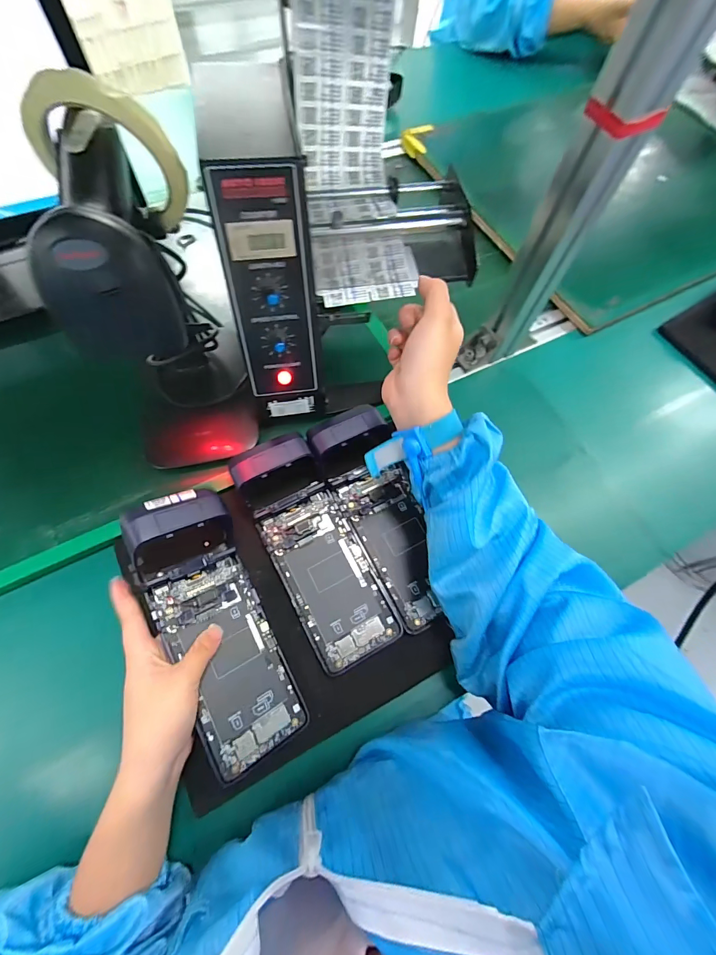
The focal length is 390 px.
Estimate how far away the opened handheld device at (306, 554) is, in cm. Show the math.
Opposite edges: (263, 443), (366, 657)
Physical span ≈ 22.4 cm
Apparent span = √((366 − 263)² + (657 − 443)²) = 237 px
Depth = focal length × physical span / apparent span = 390 × 22.4 / 237 = 36.9 cm
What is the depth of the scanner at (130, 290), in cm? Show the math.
Opposite edges: (66, 113), (254, 445)
Physical span ≈ 32.3 cm
Apparent span = √((254 − 66)² + (445 − 113)²) = 382 px
Depth = focal length × physical span / apparent span = 390 × 32.3 / 382 = 33.0 cm
